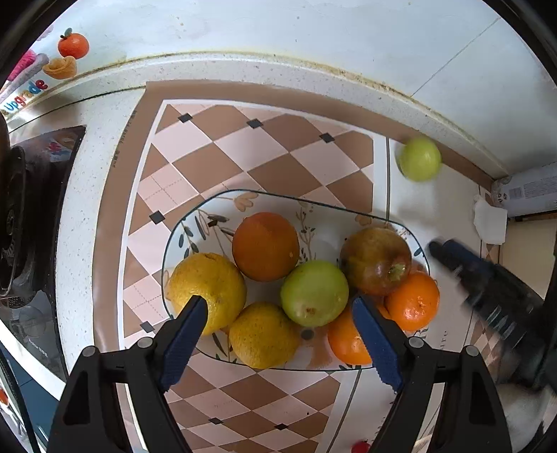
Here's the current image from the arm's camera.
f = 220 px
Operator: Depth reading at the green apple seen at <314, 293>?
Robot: about 14 centimetres
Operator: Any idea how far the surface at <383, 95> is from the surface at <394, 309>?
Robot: about 24 centimetres
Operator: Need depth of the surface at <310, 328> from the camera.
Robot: about 20 centimetres
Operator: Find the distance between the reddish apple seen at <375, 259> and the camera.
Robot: about 16 centimetres
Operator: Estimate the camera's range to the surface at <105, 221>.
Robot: about 19 centimetres
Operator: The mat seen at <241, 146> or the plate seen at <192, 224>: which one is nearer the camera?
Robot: the plate
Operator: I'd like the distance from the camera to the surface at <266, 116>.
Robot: about 23 centimetres
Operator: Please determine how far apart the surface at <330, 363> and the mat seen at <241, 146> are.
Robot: about 24 centimetres
